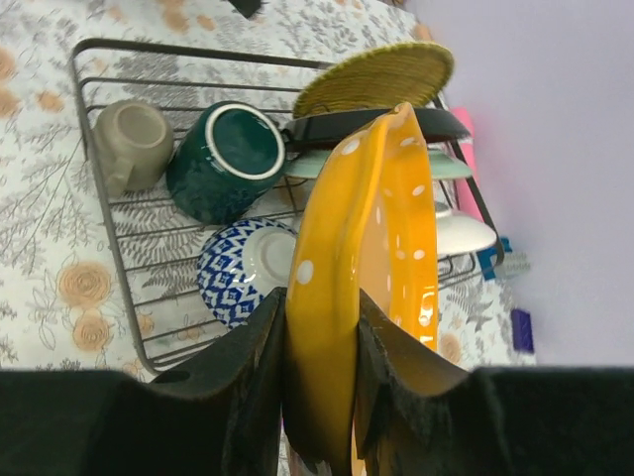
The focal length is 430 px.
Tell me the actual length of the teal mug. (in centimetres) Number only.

11.3

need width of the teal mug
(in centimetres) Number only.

7.7

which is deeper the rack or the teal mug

rack

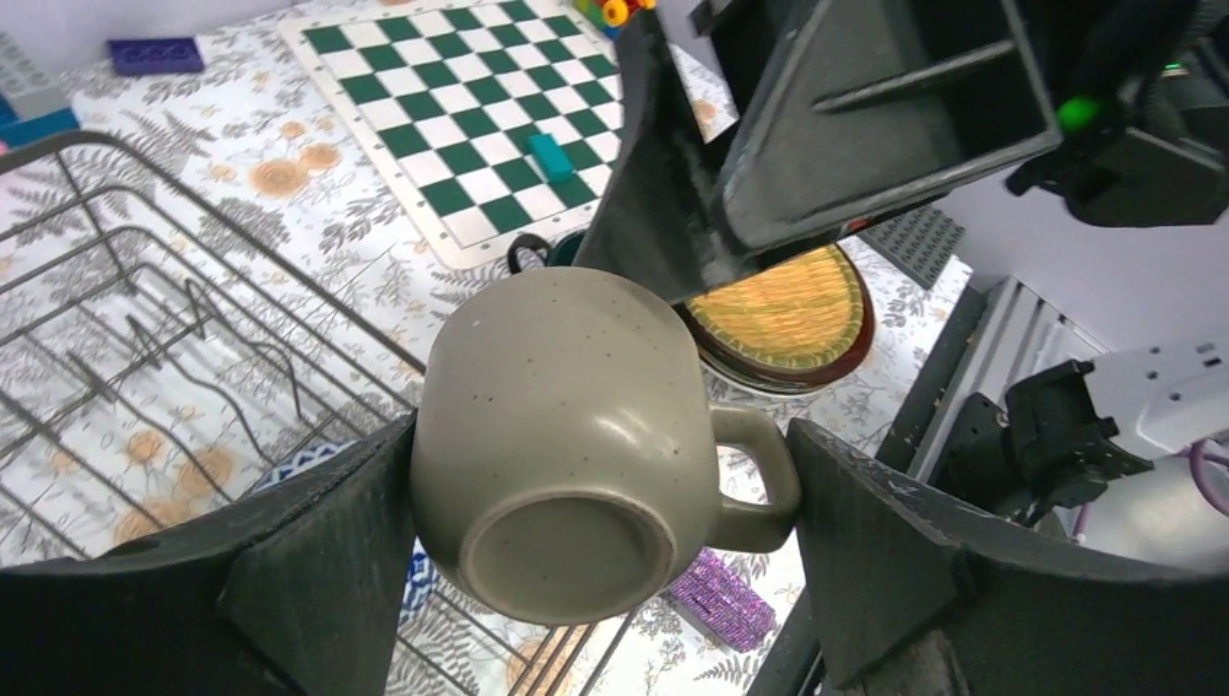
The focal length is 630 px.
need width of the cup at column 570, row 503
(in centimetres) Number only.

5.9

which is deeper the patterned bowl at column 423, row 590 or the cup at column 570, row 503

patterned bowl

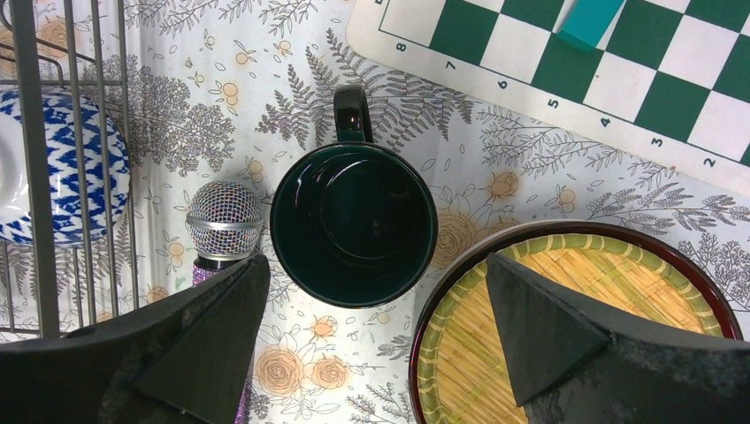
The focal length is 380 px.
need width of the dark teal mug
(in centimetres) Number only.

8.4

